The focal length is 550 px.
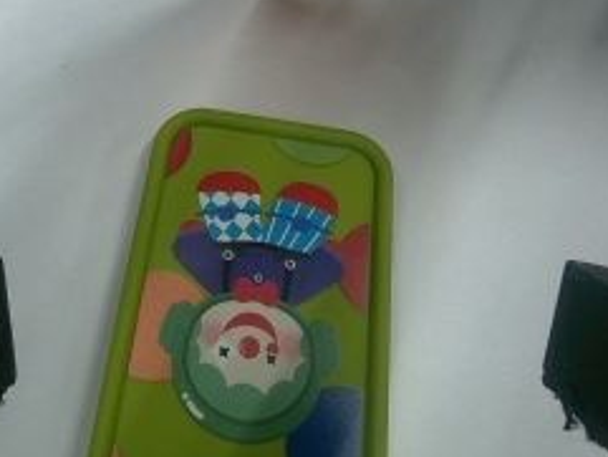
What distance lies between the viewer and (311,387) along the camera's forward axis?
146 millimetres

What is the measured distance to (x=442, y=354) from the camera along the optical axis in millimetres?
170

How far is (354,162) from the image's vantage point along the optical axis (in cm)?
17.6

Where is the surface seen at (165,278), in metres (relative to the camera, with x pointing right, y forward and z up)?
(-0.039, 0.149, -0.014)

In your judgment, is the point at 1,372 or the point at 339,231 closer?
the point at 1,372

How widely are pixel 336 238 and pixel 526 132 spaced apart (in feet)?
0.299

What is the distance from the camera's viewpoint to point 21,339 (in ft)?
0.477

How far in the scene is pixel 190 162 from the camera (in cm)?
16.5

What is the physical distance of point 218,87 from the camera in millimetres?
192

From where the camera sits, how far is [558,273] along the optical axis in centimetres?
18.9

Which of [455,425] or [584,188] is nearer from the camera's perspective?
[455,425]

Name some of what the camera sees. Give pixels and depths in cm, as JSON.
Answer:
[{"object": "green case", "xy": [251, 357], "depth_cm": 14.6}]

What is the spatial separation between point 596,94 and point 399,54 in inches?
3.00

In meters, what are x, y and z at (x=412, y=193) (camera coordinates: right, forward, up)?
(0.035, 0.190, 0.012)

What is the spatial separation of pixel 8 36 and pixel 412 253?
0.158 meters

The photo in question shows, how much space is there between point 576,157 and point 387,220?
85 millimetres

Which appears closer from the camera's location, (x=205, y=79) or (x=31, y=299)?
(x=31, y=299)

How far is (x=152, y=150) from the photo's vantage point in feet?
0.581
